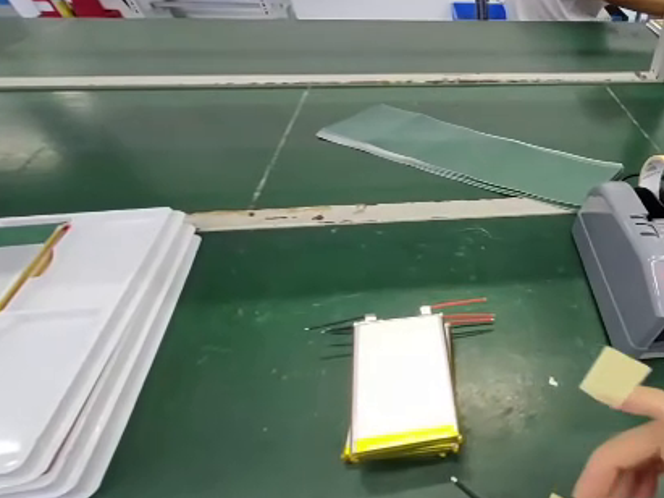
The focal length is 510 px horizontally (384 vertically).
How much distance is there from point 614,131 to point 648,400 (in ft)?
3.300

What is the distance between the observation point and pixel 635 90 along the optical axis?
0.797 metres

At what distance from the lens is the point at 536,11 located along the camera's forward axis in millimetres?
1232

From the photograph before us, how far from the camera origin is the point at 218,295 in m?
0.537

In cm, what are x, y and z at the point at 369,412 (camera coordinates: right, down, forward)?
(2.7, 13.6, 34.8)

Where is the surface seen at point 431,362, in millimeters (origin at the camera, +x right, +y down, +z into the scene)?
(70, 106, 367)

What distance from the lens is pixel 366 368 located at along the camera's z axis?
0.373 metres

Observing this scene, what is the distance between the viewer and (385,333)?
0.394m

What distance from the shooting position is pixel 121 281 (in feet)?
1.678

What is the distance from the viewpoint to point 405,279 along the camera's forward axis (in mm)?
503

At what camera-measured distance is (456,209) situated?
565mm

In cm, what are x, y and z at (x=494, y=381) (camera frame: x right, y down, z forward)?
(12.3, 13.8, 39.2)

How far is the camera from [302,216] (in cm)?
60.3
